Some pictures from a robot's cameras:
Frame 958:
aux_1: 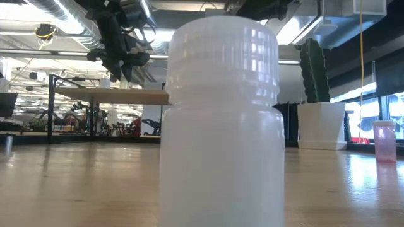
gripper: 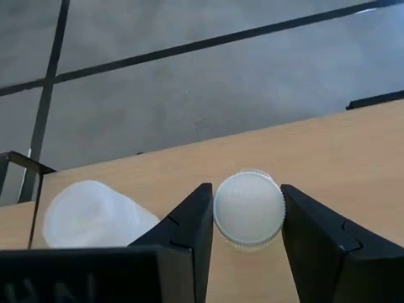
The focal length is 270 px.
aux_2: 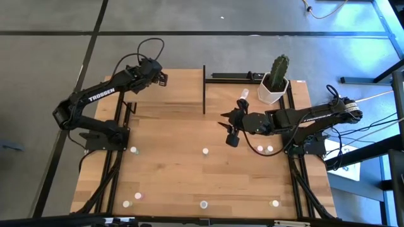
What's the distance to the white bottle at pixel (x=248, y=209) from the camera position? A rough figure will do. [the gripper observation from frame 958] 0.1 m
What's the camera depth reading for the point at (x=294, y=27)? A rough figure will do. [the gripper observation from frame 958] 1.6 m
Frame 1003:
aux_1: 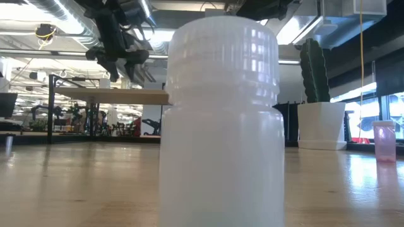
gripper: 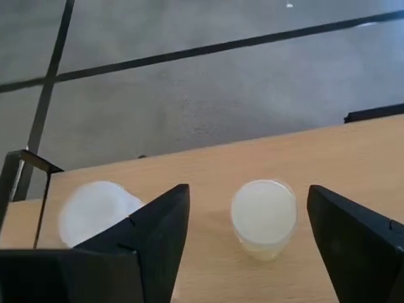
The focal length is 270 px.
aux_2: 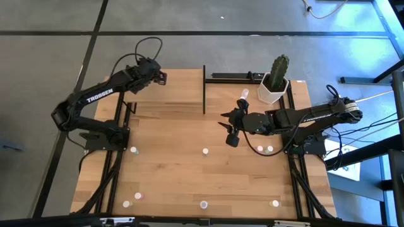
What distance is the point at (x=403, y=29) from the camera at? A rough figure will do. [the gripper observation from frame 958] 1.4 m
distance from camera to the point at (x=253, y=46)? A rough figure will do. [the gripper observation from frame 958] 1.6 m
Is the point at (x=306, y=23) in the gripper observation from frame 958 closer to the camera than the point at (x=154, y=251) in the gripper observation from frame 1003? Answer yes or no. No
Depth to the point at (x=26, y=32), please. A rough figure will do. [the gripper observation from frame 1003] 2.1 m
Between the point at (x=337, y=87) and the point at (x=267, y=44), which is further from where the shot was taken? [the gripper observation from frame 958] The point at (x=267, y=44)
